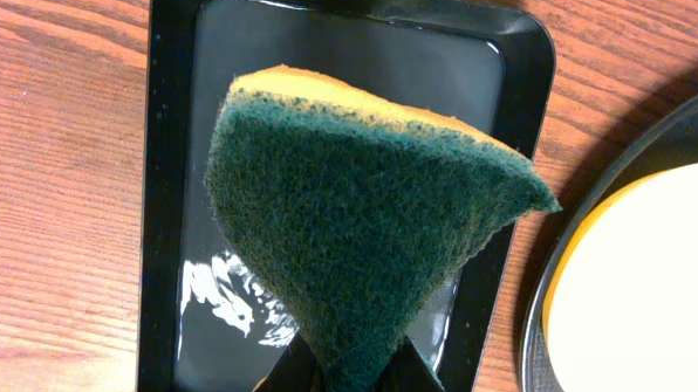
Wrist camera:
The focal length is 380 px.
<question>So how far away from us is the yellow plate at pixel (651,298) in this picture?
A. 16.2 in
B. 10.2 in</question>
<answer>B. 10.2 in</answer>
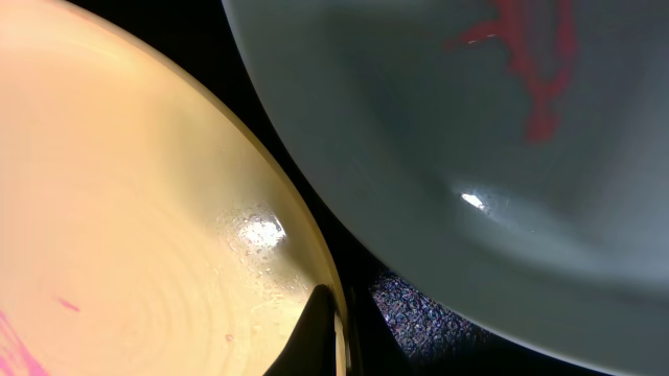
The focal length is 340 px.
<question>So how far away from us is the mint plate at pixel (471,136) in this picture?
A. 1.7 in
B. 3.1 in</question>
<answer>B. 3.1 in</answer>
